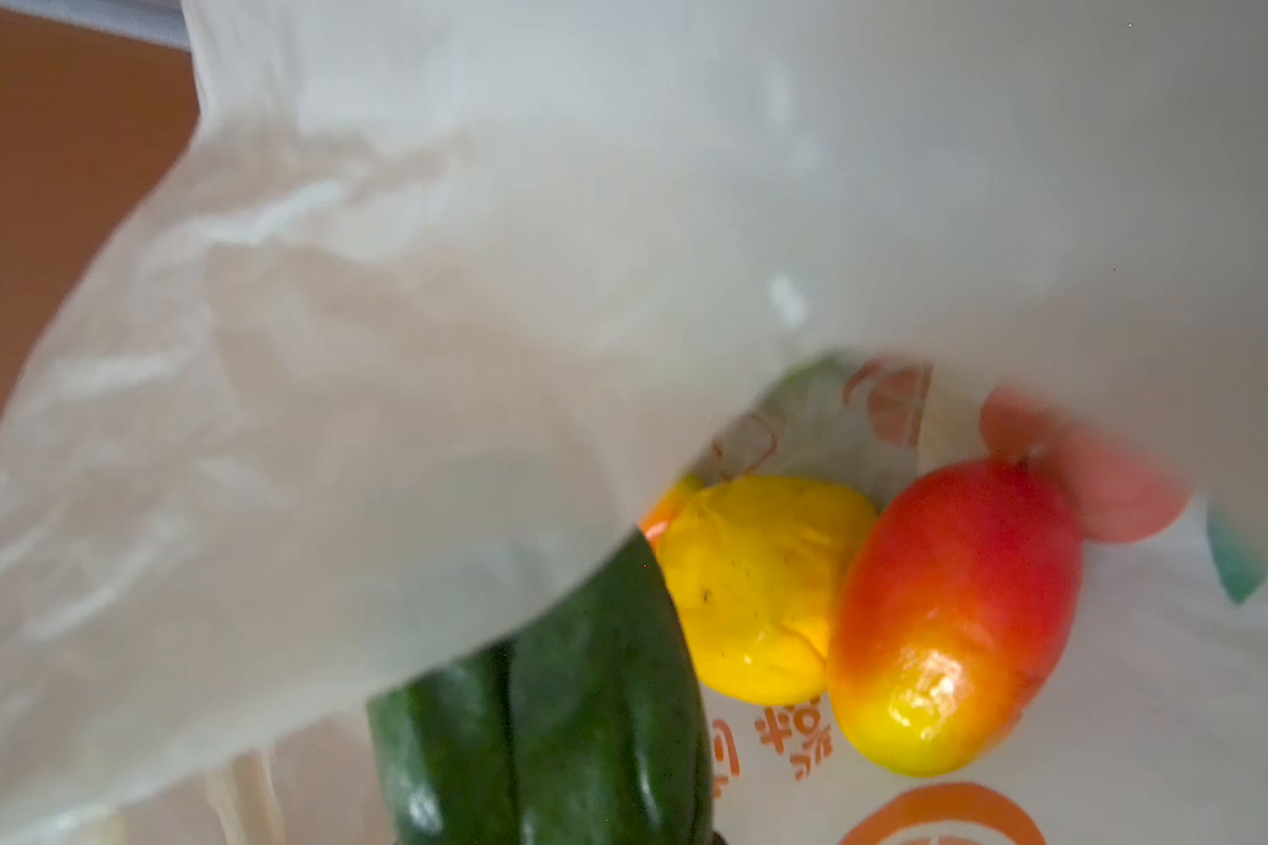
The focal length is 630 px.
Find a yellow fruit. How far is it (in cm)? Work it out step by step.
Location: (762, 542)
Edges: (718, 690), (784, 477)
Apparent span = √((784 - 718)² + (690 - 477)²) = 223 px
True span ≈ 6.7 cm
Depth = focal length · true span / apparent span = 630 · 6.7 / 223 = 18.9 cm
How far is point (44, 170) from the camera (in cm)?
43.1
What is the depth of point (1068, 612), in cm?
14.8
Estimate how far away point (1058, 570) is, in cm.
14.6
